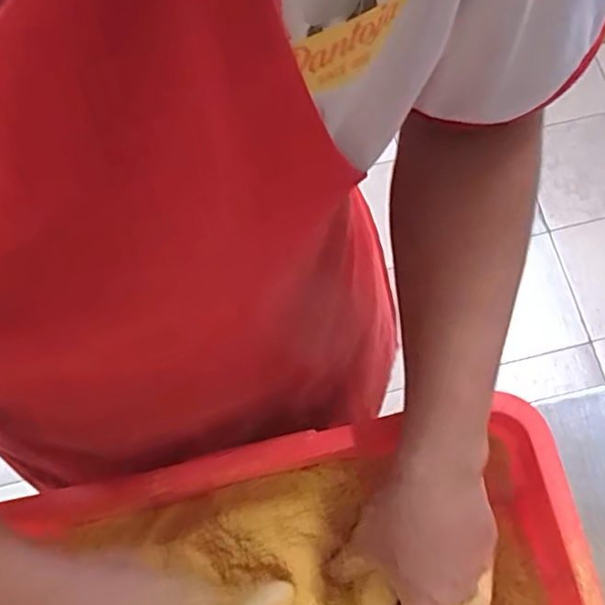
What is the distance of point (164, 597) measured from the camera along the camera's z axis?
38.2 centimetres

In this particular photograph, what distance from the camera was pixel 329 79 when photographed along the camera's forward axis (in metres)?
0.227

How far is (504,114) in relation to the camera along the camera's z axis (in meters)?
0.301

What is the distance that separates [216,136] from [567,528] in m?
0.335

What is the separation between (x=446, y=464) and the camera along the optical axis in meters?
0.358

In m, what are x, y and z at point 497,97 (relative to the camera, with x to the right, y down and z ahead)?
(0.096, -0.098, 0.294)

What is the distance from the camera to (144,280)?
0.259m

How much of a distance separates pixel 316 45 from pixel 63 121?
8.2cm

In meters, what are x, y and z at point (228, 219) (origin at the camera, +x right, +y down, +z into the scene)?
(-0.026, -0.031, 0.246)

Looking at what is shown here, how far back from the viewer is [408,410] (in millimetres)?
377

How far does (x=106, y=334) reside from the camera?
11.19 inches

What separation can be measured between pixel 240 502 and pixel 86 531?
113mm

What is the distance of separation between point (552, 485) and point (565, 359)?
1.116 metres

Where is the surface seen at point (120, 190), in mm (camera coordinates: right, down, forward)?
(-58, -36, 218)

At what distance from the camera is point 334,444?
1.415 ft

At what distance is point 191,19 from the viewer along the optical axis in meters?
0.182

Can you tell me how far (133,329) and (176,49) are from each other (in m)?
0.137

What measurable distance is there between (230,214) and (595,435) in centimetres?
41.2
